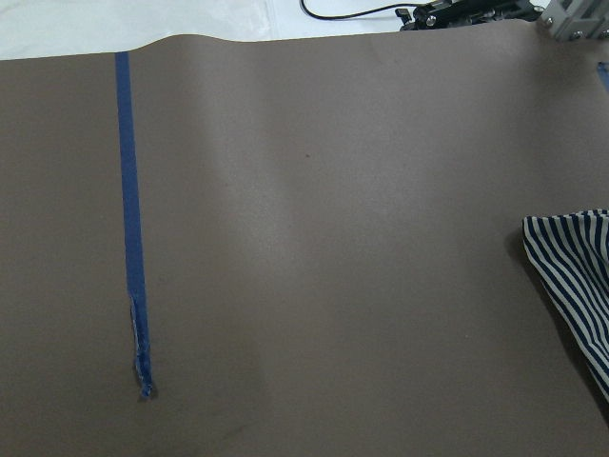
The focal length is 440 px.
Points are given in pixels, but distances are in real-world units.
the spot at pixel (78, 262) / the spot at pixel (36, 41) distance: 342 mm
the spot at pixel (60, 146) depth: 299 mm
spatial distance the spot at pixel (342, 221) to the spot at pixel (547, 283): 140 mm
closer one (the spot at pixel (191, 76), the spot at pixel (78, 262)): The spot at pixel (78, 262)
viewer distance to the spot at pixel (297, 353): 254 mm
